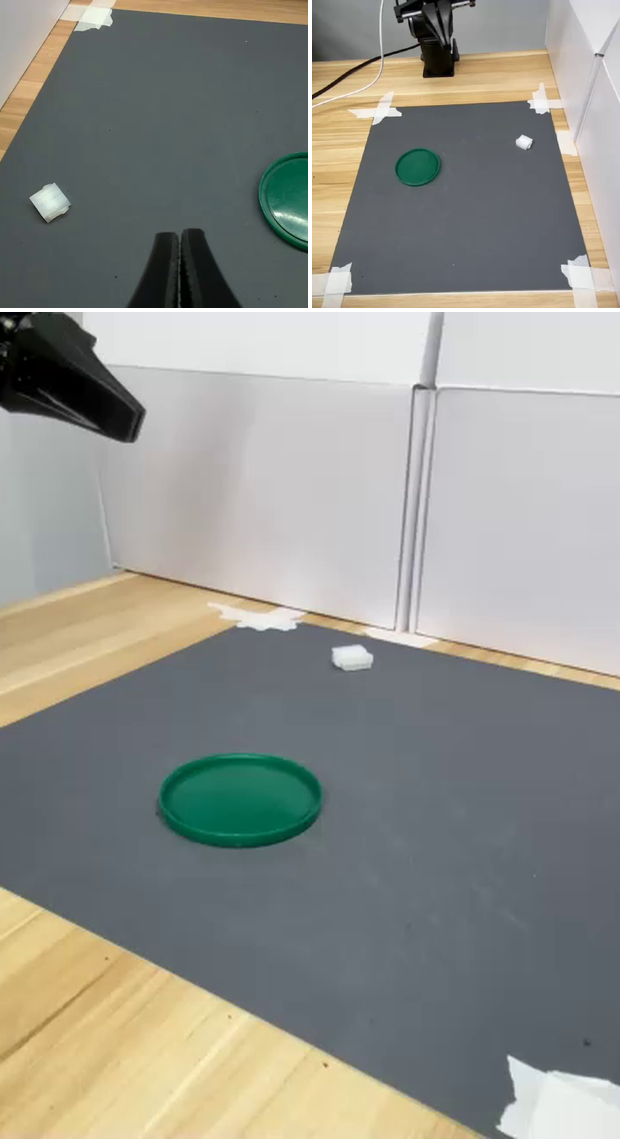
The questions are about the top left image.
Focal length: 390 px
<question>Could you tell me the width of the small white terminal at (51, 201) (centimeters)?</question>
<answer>2.5 centimeters</answer>
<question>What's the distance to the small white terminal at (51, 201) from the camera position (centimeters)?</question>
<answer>33.0 centimeters</answer>
